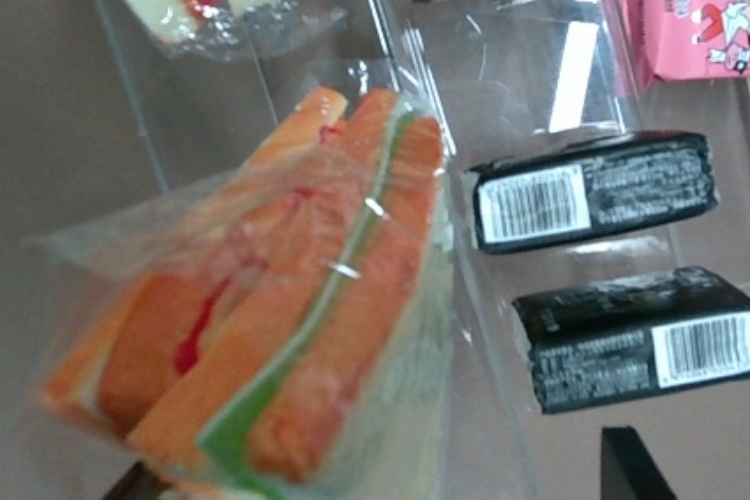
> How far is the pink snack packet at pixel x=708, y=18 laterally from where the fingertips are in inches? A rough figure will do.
Right by 4 inches
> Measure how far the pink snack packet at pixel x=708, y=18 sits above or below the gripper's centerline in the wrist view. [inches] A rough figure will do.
Up by 4 inches
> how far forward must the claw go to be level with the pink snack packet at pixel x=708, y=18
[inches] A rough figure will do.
5 inches
